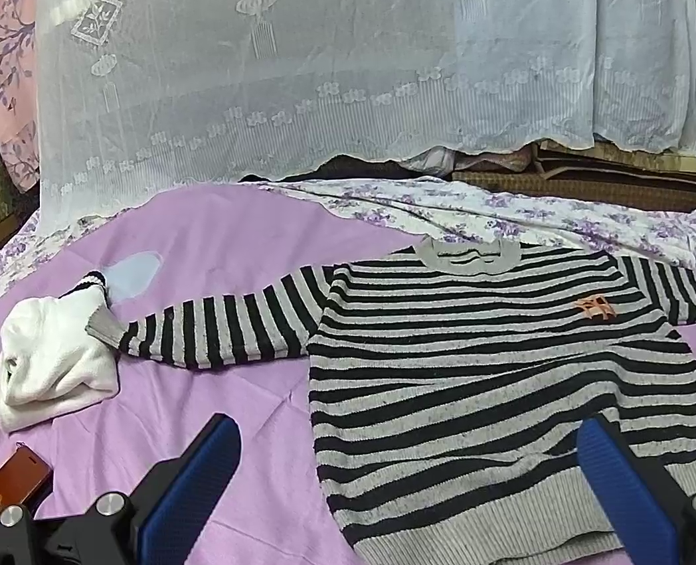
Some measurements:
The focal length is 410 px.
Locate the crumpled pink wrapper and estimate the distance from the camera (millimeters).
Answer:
crumpled pink wrapper not found
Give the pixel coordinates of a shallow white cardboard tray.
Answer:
not in the image
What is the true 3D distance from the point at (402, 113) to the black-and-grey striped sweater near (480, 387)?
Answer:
673 mm
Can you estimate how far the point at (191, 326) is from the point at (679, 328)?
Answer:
622 mm
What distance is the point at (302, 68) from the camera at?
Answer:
826 mm
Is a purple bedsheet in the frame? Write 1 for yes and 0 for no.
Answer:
1
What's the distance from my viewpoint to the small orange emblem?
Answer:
434 mm
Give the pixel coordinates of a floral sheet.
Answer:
(513, 214)
